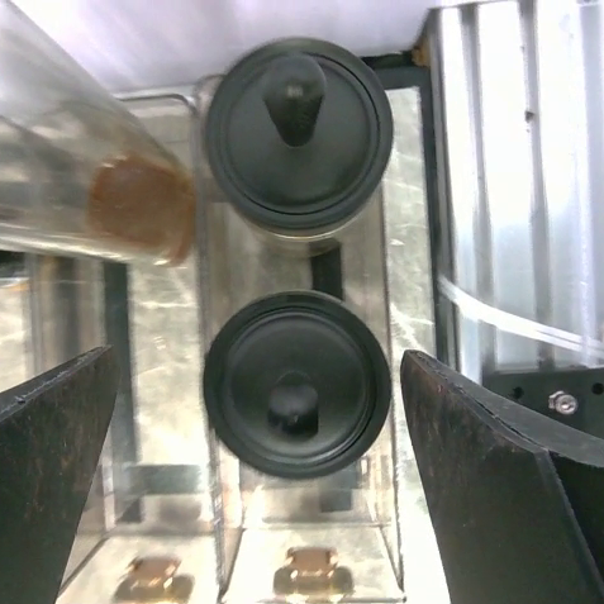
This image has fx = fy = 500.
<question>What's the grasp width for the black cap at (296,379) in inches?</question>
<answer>2.3</answer>
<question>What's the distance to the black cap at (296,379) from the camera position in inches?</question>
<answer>6.0</answer>
